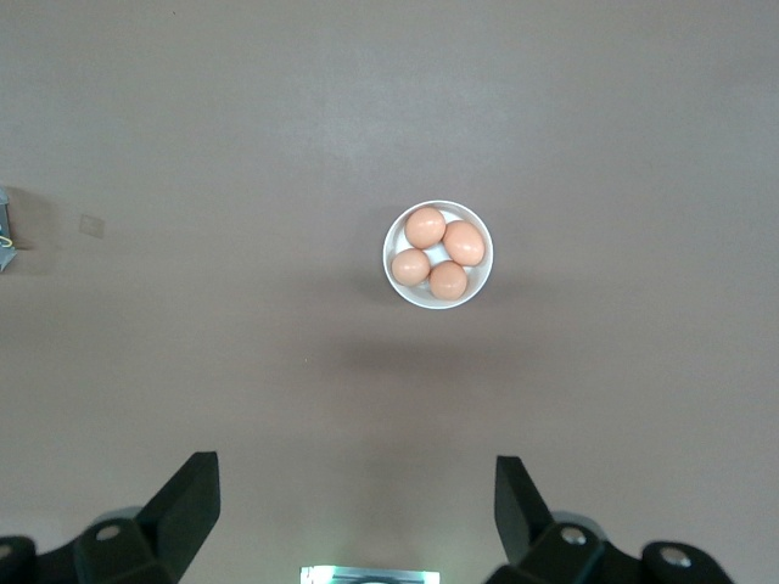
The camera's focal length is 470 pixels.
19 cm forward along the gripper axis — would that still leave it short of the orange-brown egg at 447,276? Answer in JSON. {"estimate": true}
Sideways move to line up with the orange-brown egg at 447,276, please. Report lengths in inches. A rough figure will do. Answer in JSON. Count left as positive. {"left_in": -3}
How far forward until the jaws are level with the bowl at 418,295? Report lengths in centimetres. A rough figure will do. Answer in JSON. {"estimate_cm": 38}
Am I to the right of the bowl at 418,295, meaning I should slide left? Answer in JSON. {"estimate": false}
